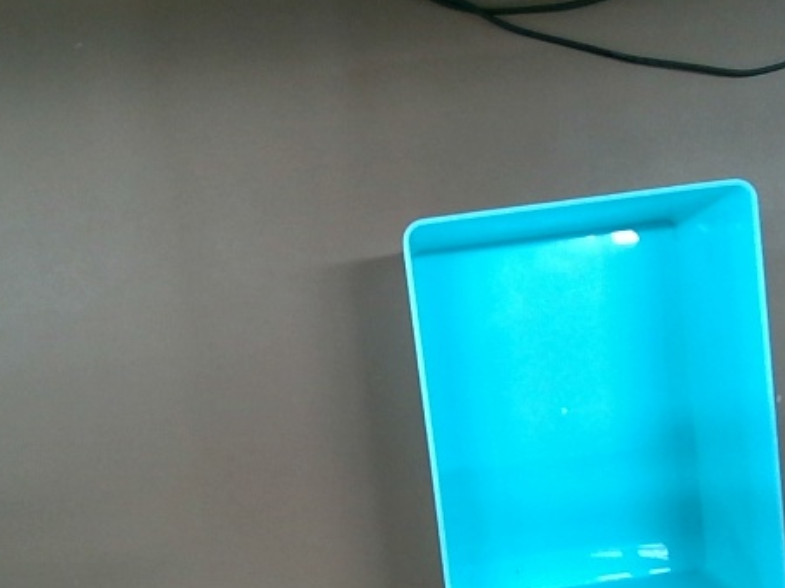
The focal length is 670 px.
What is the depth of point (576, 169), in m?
0.548
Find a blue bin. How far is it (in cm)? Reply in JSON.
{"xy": [595, 347], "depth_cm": 55.5}
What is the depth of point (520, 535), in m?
0.566
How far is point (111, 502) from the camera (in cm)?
56.5
